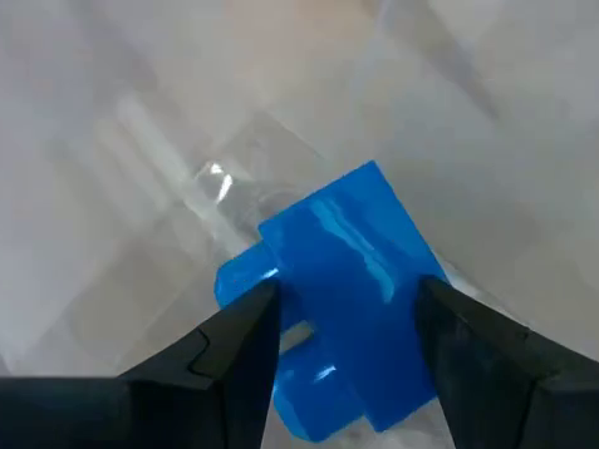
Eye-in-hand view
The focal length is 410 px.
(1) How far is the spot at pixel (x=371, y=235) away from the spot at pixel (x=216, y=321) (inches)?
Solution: 1.9
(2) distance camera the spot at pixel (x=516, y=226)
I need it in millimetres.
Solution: 137
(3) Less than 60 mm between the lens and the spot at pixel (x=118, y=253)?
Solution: no
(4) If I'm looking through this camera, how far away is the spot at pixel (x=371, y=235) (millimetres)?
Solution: 106
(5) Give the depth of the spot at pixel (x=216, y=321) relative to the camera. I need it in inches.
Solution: 3.1
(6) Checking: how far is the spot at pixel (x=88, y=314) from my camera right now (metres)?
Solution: 0.133
